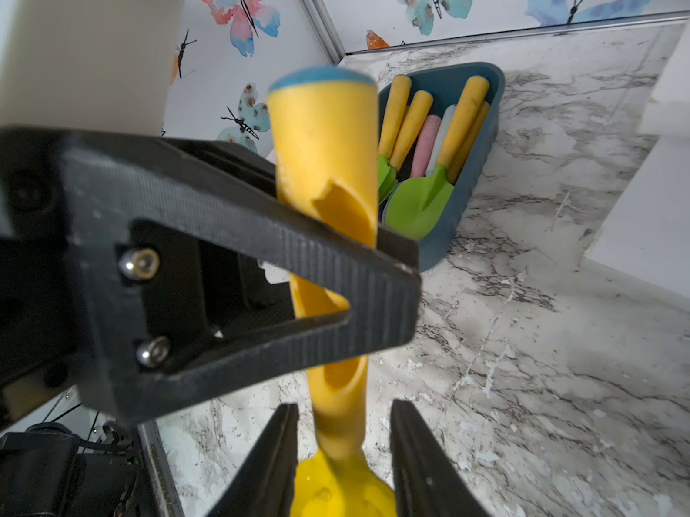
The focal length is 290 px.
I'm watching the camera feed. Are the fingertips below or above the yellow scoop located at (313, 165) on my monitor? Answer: In the picture, the fingertips are below the yellow scoop located at (313, 165).
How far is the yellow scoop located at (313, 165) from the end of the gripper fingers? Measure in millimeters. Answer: That's about 76 millimeters.
